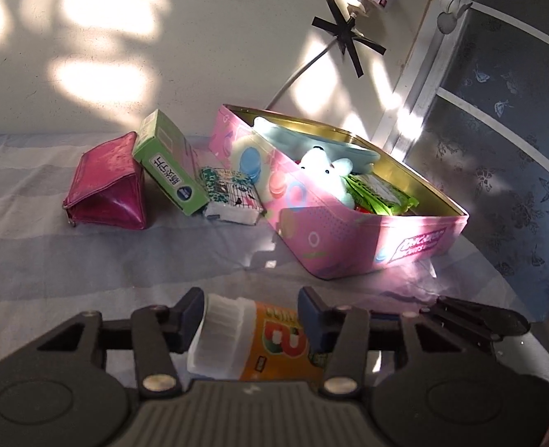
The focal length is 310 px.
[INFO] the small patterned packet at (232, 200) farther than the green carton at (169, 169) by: 0.052 m
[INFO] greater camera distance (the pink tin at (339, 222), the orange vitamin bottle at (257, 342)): the pink tin
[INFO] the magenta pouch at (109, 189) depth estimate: 0.217 m
